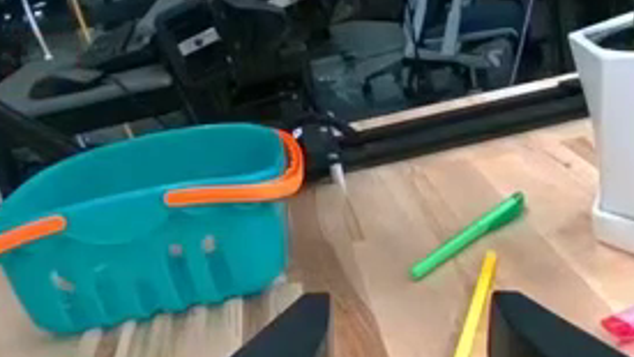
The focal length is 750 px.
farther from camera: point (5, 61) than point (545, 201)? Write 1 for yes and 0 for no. 1
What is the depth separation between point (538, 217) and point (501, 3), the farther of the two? Approximately 273.7cm.
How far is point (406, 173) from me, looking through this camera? Looks like 72.1cm.
